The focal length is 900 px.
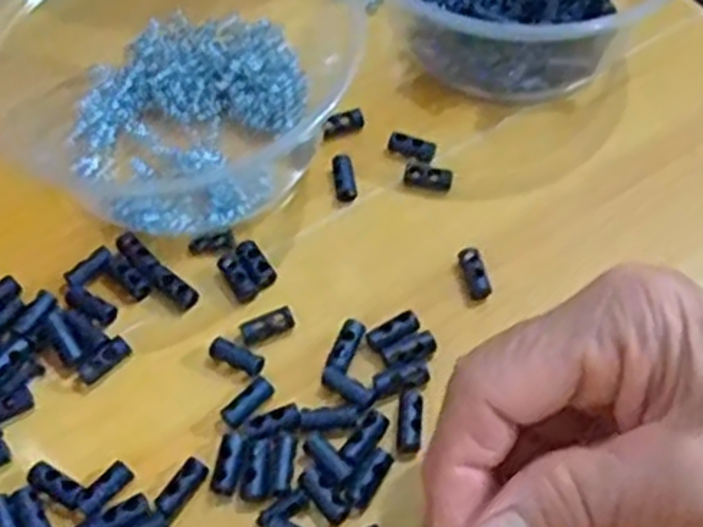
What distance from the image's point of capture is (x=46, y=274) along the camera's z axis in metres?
0.326

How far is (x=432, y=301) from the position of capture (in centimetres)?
31.6

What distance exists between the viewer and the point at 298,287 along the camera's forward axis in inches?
12.64

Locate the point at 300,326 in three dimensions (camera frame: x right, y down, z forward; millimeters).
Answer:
(-18, 22, 312)

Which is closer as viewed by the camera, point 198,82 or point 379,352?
point 379,352

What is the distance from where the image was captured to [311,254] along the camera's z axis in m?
0.329

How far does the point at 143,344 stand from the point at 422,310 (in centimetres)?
9.7

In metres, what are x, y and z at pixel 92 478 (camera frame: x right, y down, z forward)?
(-0.081, 0.067, 0.284)

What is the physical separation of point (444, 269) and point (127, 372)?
11.6cm

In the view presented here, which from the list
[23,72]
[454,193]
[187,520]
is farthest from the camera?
[23,72]

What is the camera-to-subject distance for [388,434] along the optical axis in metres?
0.287

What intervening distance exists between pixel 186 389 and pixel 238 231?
0.065 metres

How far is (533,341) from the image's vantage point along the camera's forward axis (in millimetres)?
222

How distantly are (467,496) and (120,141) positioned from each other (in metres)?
0.205

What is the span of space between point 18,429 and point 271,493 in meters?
0.087

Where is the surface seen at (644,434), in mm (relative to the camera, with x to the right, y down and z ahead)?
(70, 41, 215)

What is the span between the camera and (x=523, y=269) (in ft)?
1.059

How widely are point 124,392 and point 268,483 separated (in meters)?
0.061

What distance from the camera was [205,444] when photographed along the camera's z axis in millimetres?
291

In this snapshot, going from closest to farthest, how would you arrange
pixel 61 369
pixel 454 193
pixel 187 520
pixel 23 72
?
pixel 187 520, pixel 61 369, pixel 454 193, pixel 23 72

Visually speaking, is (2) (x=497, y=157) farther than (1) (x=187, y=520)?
Yes

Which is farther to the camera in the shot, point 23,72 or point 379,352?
point 23,72

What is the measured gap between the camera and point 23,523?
0.897ft
